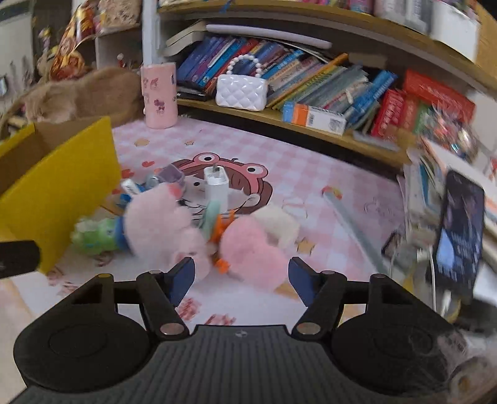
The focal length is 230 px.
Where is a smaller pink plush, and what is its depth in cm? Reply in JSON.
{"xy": [261, 264], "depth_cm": 21.4}
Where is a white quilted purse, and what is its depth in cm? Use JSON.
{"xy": [239, 91], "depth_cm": 52.1}
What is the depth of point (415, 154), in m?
0.440
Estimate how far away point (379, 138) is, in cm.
47.3
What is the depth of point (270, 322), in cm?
20.7
